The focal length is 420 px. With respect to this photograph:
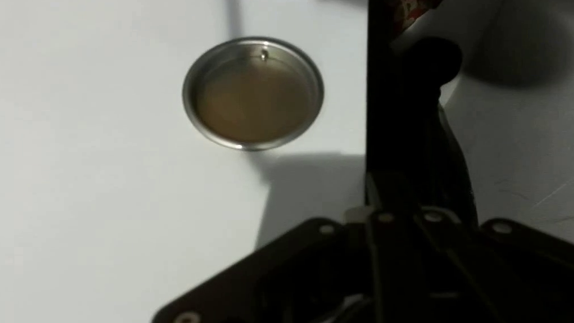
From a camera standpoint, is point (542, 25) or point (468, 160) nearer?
point (542, 25)

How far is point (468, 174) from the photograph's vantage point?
79.0cm

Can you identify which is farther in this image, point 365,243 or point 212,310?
point 365,243

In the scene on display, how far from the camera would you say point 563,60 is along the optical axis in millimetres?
498

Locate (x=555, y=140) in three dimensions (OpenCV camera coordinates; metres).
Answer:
(0.337, -0.027, 0.506)

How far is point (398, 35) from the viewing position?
2.526 feet

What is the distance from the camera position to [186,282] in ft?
0.542

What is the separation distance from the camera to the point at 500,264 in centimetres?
9.6

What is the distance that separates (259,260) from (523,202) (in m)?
0.588

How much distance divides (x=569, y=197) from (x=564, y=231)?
1.62 inches

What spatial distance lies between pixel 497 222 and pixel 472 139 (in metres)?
0.737

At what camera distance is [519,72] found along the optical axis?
2.011 feet

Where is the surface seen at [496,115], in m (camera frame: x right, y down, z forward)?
(0.356, -0.078, 0.688)

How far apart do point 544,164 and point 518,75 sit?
162 millimetres

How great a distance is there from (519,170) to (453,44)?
313 mm

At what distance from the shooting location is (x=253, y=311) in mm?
90

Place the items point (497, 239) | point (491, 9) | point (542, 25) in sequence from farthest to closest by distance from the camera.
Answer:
point (491, 9), point (542, 25), point (497, 239)

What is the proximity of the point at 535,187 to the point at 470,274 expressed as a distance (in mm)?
545

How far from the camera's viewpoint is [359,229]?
128 mm

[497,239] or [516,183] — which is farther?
[516,183]

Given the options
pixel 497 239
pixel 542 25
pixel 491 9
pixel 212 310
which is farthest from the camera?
pixel 491 9

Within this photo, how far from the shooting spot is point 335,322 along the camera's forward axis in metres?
0.089

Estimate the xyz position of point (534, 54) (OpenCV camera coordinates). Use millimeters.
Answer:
(351, -152, 573)
